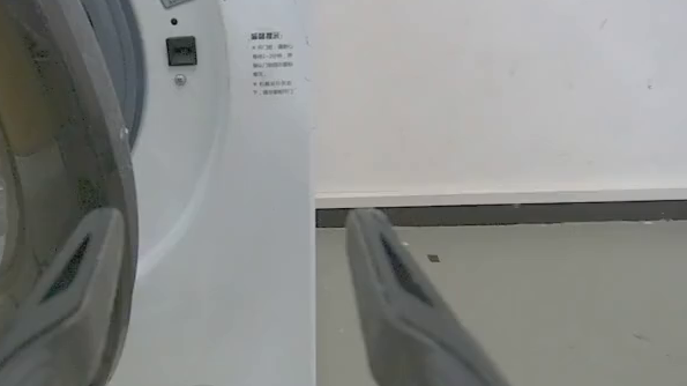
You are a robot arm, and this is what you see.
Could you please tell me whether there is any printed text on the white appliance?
Yes, there is.

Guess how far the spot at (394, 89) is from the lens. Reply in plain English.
The distance from the camera to the spot at (394, 89) is 95.8 centimeters.

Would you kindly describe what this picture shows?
Two grey gripper fingers reach toward the front of a white appliance with an open round door, beside a pale wall and a grey floor.

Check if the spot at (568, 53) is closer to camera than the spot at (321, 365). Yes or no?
no

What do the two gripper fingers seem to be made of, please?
Grey plastic or rubber

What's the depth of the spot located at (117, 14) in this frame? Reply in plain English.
Measured from the camera, the spot located at (117, 14) is 39.3 centimeters away.

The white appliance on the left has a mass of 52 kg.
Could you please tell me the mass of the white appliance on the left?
52 kg

